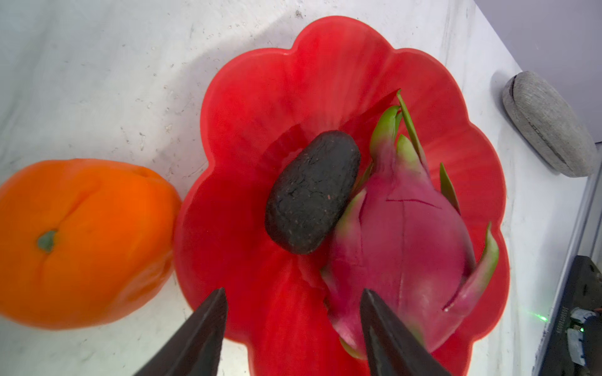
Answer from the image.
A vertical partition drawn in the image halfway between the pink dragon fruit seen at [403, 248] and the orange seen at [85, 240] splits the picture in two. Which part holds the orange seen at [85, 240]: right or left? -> left
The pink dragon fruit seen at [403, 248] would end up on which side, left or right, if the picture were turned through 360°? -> right
